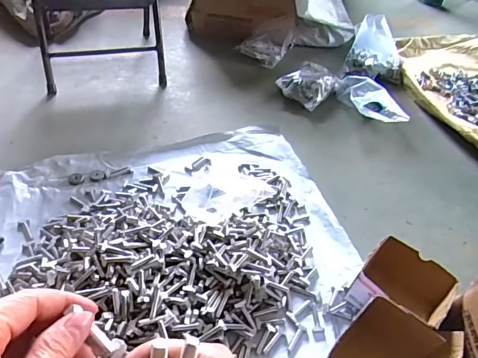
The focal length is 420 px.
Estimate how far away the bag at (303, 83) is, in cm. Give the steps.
Edges: (290, 99), (324, 67)
Real size ≈ 13.6 cm
Size in the image = √((324 - 290)² + (99 - 67)²) = 47 px
Depth = focal length × real size / size in the image = 420 × 13.6 / 47 = 121.5 cm
